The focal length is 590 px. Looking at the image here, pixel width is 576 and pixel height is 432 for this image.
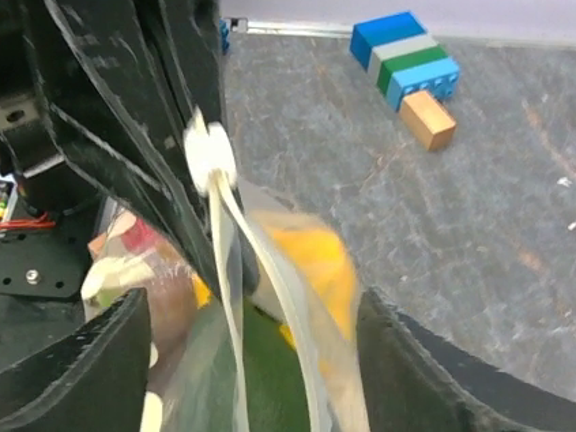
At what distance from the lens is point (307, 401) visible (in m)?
0.163

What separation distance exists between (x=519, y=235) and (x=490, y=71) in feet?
0.654

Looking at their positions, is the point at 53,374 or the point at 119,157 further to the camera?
the point at 119,157

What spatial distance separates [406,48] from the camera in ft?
1.872

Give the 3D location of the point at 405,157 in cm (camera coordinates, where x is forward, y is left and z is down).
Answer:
(53.2, -10.3, -5.2)

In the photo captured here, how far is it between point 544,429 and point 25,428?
60mm

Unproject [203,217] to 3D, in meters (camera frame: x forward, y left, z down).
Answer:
(0.159, 0.023, 0.000)

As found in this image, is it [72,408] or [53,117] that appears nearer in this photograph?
[72,408]

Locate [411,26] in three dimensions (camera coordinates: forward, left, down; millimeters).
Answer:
(588, -121, -185)

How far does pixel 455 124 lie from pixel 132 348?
44.9 centimetres

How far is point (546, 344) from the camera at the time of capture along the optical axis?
1.427ft

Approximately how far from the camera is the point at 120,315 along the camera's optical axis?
121 millimetres

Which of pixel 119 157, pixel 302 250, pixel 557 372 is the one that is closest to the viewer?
pixel 119 157

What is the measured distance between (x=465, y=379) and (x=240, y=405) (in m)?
0.085

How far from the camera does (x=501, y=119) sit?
568mm

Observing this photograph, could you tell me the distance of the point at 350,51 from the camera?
612 mm

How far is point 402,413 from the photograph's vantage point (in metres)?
0.109

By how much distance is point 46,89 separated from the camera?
0.547ft

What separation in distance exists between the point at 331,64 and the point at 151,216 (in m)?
0.451

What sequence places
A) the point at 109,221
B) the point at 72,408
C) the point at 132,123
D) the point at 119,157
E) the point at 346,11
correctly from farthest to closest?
the point at 346,11 → the point at 109,221 → the point at 119,157 → the point at 132,123 → the point at 72,408

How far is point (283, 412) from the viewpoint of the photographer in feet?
0.537

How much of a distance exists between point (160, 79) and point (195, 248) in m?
0.048
